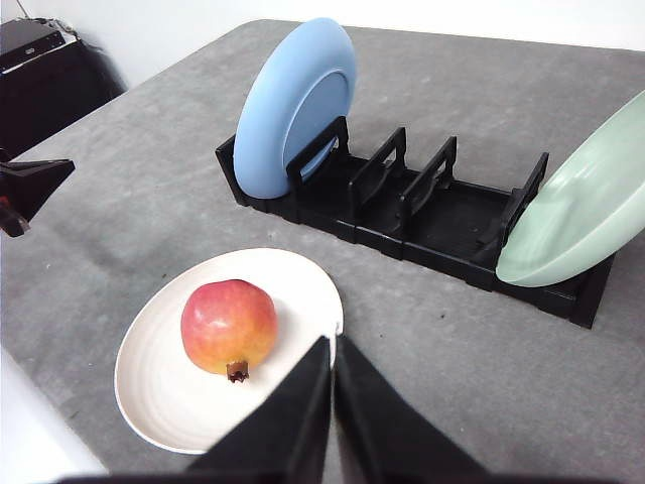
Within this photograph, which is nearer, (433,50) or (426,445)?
(426,445)

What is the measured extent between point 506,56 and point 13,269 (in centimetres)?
74.0

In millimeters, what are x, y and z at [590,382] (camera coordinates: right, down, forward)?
(188, 103, 333)

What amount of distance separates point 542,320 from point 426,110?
36.2 centimetres

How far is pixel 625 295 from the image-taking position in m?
0.38

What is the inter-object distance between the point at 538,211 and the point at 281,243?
26.0 cm

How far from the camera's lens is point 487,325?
382 mm

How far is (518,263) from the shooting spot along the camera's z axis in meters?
0.38

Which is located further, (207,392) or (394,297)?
(394,297)

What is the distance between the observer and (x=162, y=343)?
16.48 inches

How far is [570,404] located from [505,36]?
62.1 centimetres

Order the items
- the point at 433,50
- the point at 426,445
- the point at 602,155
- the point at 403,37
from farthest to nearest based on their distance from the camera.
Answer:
the point at 403,37, the point at 433,50, the point at 602,155, the point at 426,445

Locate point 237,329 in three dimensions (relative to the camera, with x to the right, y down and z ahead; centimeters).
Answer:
(-7.3, 6.9, 35.6)

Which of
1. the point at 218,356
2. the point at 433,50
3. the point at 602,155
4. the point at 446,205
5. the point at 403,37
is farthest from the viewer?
the point at 403,37

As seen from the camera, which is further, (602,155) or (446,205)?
(446,205)

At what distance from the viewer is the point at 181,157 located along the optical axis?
0.67 meters

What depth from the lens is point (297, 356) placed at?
0.39m

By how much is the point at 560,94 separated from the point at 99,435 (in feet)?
2.11

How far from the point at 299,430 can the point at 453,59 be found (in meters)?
0.75

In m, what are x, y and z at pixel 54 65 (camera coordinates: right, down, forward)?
(-0.898, -0.571, 1.486)

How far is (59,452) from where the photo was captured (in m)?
0.37

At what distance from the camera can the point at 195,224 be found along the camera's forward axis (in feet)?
1.81

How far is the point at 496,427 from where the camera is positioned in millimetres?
324
